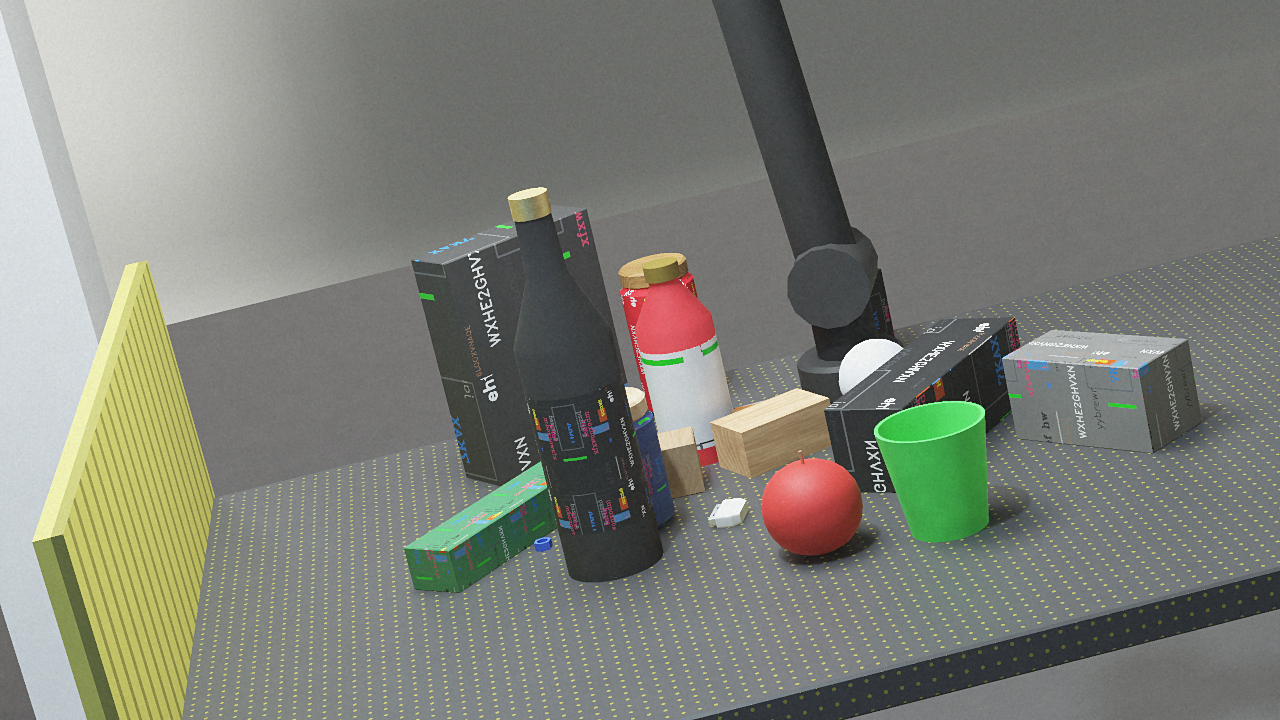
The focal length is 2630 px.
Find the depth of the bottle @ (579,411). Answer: 1.98m.
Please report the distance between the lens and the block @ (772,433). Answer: It's 2.17m away.
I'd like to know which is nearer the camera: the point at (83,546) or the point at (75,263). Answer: The point at (83,546), by the look of it.
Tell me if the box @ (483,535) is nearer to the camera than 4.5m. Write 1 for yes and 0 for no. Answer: 1
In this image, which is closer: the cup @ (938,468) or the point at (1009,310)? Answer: The cup @ (938,468), it seems.
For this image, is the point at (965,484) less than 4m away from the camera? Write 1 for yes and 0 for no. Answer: 1
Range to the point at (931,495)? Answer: Roughly 1.92m.
